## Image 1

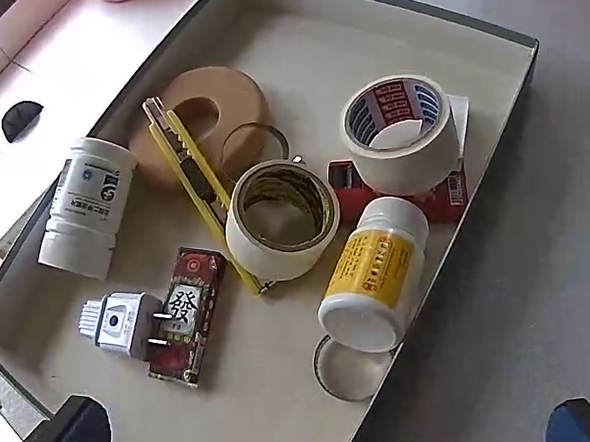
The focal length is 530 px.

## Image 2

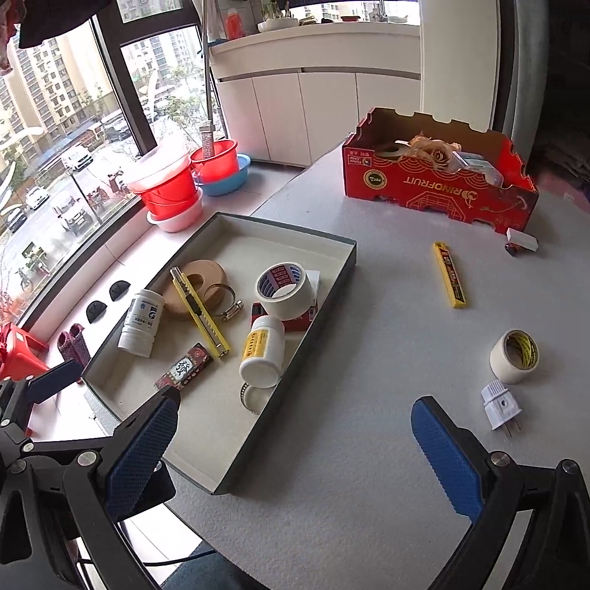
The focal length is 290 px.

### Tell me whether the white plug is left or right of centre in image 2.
right

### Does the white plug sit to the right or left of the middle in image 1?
left

